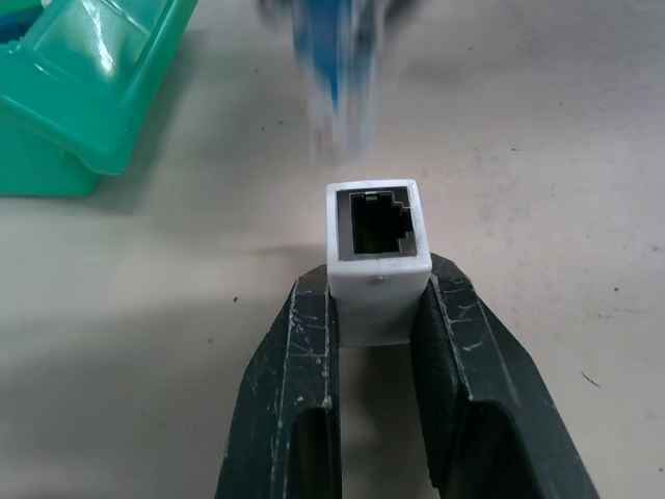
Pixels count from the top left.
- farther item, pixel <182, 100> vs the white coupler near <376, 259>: pixel <182, 100>
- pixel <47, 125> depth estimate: 0.106 m
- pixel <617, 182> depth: 0.121 m
